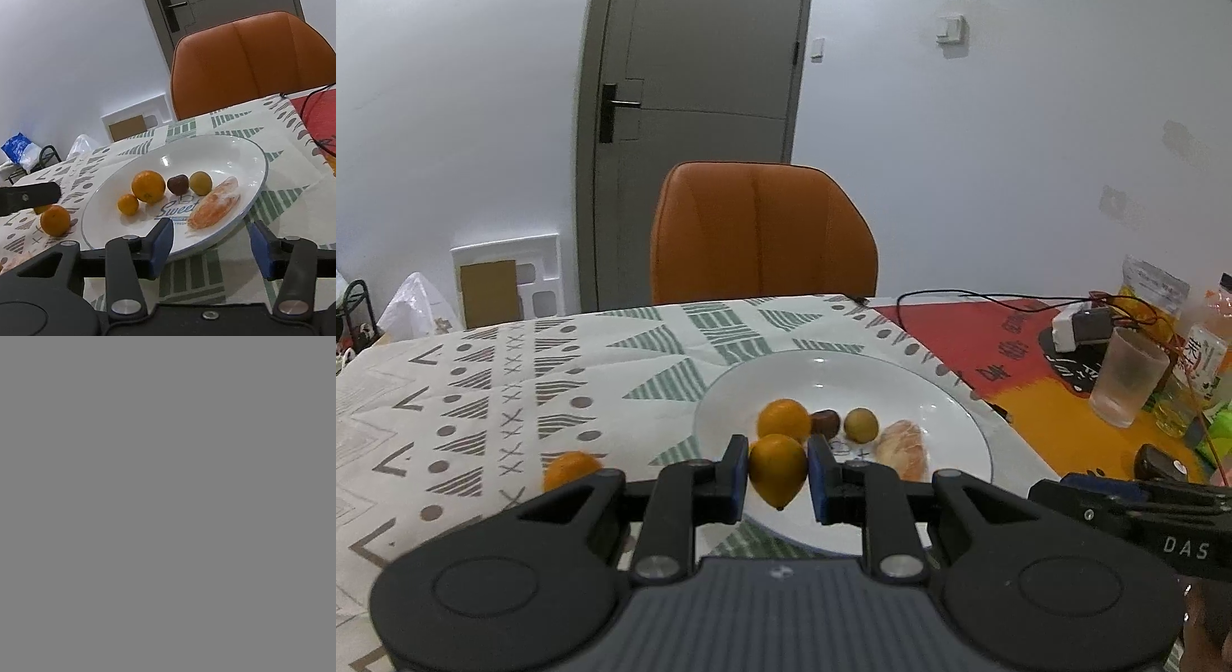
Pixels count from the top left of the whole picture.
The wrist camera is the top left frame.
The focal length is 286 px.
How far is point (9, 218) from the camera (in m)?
0.430
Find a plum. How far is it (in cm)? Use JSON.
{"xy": [178, 184], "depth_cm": 31.8}
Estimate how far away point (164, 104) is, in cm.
173.4
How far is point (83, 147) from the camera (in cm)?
165.5
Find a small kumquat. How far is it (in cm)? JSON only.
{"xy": [128, 204], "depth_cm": 30.3}
